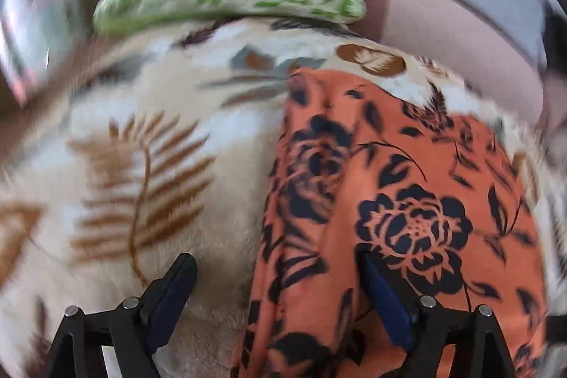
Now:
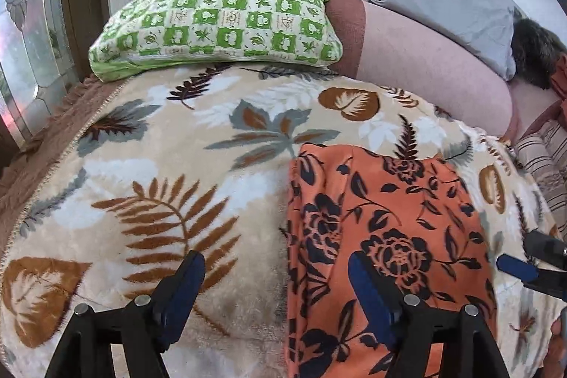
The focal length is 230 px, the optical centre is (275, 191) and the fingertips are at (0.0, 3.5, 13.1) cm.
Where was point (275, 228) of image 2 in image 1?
[263, 173]
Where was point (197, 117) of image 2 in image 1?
[194, 61]
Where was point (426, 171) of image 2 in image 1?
[457, 125]
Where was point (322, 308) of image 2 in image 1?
[310, 297]
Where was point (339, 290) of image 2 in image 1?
[334, 269]
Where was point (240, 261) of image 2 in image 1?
[207, 211]
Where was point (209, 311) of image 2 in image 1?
[150, 272]
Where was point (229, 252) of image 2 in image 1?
[194, 198]
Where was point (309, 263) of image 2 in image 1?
[290, 218]
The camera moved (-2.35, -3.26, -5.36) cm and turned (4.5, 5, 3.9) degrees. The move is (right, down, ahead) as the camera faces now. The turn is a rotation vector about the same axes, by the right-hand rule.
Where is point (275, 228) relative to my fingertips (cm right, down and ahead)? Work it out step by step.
In image 1: (263, 173)
Lens distortion: small
With the camera's turn undone = (263, 173) rotated by (-4.5, -5, -3.9) degrees = (242, 193)
Parallax in y = 193 - 228 = -35 px
Pixels from centre = 193 - 191 = 2 px
Depth = (focal length * move down - pixels from centre * move ahead) / parallax = (230 * (-3.26) - 2 * (-5.36)) / (-35) = (-749.8 - (-10.72)) / (-35) = -739.08 / (-35) = 21.1 cm
Right of the camera = (x - centre x) * depth / focal length = (275 - 275) * 21.1 / 230 = 0.0 cm
Down from the camera = (y - centre y) * depth / focal length = (228 - 191) * 21.1 / 230 = 3.4 cm
Offset = (right, down, depth) - fingertips = (0.0, 3.4, 21.1) - (0.0, 3.5, 13.1) = (0.0, -0.1, 8.0) cm
Is that point where the fingertips would close? no
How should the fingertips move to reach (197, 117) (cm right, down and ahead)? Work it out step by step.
In image 1: (194, 61)
Lens distortion: too large to triangulate
Estimated depth ~ 29.7 cm
Right of the camera ~ -10.9 cm
Down from the camera ~ -10.3 cm
Offset = (right, down, depth) - fingertips = (-10.9, -10.3, 29.7) - (0.0, 3.5, 13.1) = (-10.9, -13.8, 16.6) cm
Is that point where the fingertips would close? no
